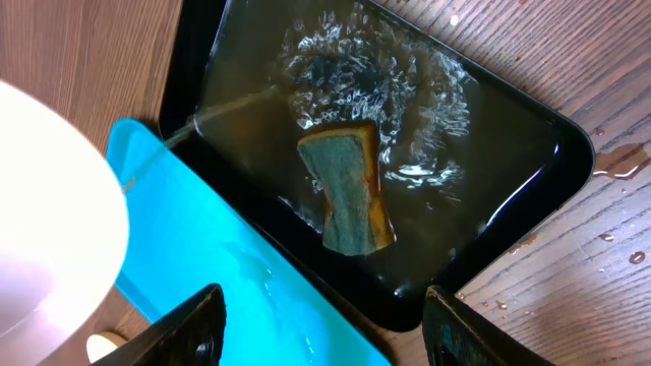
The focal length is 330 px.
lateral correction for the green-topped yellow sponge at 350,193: 19 millimetres to the right
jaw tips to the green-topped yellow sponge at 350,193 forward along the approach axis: 143 millimetres
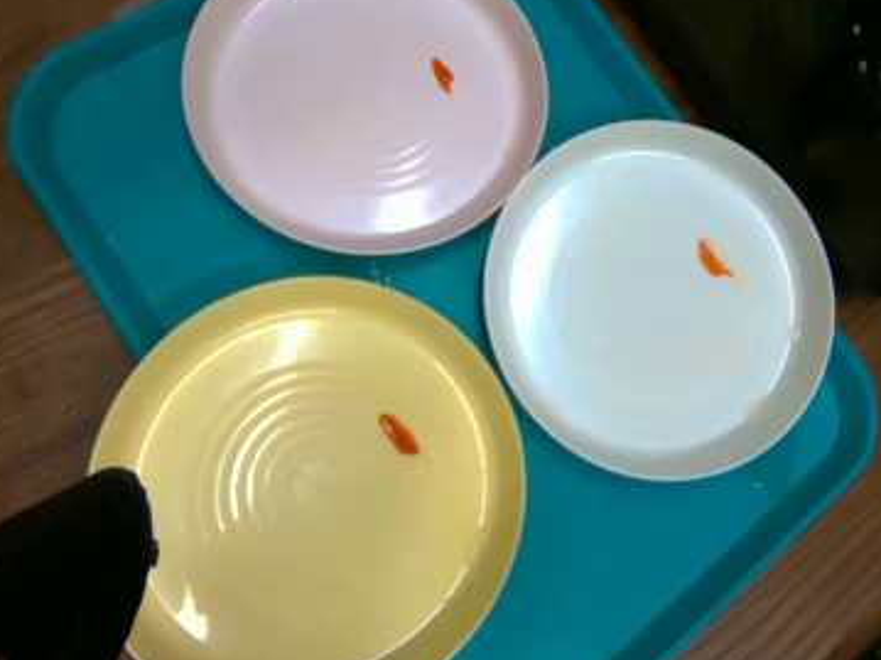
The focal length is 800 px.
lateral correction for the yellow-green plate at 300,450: 108 millimetres to the left
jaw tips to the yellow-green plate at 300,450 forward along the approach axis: 213 millimetres
